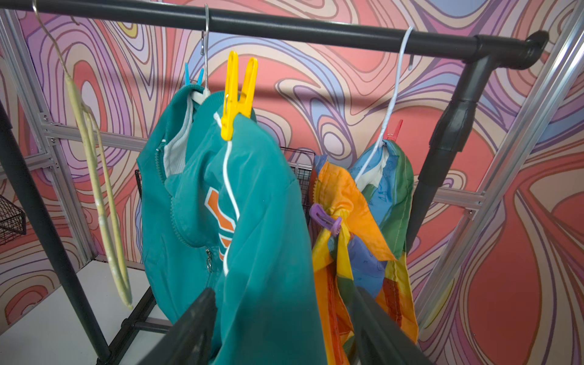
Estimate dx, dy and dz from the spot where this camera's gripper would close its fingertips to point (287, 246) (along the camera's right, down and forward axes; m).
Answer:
(0.002, -0.020, 0.010)

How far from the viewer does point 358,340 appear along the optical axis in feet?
0.30

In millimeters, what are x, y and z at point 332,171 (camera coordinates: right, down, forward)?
(47, -10, 191)

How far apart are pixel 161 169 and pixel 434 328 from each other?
2.700ft

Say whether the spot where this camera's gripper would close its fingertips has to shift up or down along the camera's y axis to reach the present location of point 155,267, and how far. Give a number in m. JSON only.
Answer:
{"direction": "down", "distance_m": 0.090}

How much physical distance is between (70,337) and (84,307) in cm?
26.4

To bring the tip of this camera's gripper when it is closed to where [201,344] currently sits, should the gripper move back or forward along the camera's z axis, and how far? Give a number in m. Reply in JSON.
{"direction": "back", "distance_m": 0.018}

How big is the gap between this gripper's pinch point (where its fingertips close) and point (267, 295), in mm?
11

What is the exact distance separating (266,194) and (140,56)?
2.001 feet

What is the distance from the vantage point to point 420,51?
19.7 cm

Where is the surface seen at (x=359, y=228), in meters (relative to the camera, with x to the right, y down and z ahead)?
(0.079, 0.045, 0.209)

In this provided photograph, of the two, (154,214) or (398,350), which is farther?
(154,214)

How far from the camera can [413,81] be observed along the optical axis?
0.45m

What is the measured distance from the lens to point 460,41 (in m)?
0.19

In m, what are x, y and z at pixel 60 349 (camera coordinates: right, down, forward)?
(-0.566, 0.400, 0.521)

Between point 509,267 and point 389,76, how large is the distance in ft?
1.48

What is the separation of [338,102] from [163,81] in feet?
1.46

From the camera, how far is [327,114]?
49.8 cm

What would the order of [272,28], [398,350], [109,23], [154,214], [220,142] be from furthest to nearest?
[109,23], [154,214], [272,28], [220,142], [398,350]

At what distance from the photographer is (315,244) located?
0.630 ft

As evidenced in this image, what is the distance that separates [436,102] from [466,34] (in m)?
0.12

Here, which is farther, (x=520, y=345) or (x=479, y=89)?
(x=520, y=345)

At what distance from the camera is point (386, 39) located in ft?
0.63

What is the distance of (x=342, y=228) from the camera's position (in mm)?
179

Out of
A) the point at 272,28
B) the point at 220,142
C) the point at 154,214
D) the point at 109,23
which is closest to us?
the point at 220,142

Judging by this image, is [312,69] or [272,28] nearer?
[272,28]

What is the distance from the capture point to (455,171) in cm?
49.3
